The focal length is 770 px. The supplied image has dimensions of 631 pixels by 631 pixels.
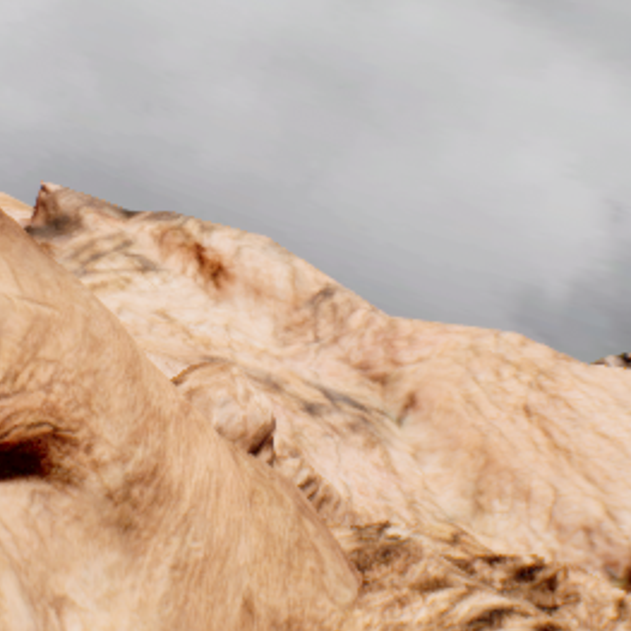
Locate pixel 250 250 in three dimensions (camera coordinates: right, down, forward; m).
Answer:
(-2.85, -2.77, 32.41)

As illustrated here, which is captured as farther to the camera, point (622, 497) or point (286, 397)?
point (286, 397)

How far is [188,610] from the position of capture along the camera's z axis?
908 cm

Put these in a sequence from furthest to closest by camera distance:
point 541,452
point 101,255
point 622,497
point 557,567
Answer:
1. point 101,255
2. point 541,452
3. point 622,497
4. point 557,567

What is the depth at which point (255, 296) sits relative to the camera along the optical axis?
31.7 metres

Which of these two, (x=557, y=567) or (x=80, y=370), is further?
(x=557, y=567)

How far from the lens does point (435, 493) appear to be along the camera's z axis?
24.4m

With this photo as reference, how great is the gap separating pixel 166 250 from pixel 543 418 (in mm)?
16011

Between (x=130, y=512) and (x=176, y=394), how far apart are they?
5.22ft

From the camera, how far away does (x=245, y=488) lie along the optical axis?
10658 millimetres

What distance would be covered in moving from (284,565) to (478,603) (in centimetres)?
264

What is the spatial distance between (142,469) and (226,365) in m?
6.35

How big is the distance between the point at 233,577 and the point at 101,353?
3.21m

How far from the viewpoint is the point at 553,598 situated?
1371cm

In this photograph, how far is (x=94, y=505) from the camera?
332 inches

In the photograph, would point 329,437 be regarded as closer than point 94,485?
No

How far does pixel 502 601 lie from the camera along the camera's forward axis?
467 inches

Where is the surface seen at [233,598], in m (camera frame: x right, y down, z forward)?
(-1.07, 3.19, 9.81)

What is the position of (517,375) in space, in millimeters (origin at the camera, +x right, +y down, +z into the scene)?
(6132, 1615, 27387)

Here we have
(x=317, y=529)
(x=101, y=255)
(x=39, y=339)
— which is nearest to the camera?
(x=39, y=339)

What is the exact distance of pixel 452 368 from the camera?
91.3 feet

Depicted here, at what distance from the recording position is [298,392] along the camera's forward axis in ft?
85.5

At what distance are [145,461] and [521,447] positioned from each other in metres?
17.7
